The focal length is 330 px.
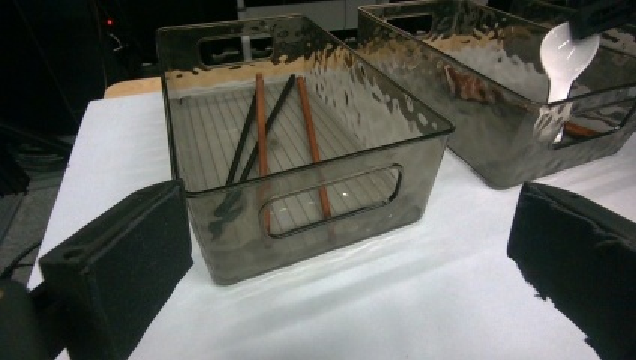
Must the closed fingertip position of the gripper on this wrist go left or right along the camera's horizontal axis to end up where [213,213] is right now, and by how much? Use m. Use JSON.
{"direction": "left", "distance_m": 0.059}

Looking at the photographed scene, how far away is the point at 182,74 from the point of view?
0.356m

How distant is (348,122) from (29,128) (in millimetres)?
1420

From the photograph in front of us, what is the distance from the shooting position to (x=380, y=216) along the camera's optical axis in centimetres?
21.0

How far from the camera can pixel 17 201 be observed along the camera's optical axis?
115.1cm

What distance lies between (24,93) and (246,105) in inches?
49.41

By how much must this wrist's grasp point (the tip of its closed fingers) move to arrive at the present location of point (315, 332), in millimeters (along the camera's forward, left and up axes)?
(62, 11, -75)

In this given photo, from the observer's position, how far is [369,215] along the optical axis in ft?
0.672

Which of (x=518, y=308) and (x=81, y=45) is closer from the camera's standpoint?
(x=518, y=308)

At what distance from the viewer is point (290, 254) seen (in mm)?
199

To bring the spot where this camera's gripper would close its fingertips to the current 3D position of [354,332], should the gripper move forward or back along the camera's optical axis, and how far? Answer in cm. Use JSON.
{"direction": "forward", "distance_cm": 6.3}

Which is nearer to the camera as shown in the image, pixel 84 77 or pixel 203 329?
pixel 203 329

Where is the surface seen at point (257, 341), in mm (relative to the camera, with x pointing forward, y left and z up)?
(172, 32, -85)

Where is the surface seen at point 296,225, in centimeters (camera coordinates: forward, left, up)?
(23.1, 1.5, -3.2)

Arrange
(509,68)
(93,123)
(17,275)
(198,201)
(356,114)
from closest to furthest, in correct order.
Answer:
(198,201)
(356,114)
(93,123)
(509,68)
(17,275)

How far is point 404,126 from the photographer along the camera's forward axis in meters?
0.234

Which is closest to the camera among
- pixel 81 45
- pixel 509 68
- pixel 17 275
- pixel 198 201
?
pixel 198 201

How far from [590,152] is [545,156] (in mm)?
62

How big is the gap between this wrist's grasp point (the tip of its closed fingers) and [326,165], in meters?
0.050

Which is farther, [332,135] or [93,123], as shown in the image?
[93,123]

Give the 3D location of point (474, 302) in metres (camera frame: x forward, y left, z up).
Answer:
(0.189, -0.092, -0.071)

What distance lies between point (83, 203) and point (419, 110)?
0.258 metres

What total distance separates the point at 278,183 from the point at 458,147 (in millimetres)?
196

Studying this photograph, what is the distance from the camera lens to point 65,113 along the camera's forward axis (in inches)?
47.38

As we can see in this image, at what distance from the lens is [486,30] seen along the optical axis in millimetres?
399

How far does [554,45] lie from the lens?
11.50 inches

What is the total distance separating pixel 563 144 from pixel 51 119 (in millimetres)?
1541
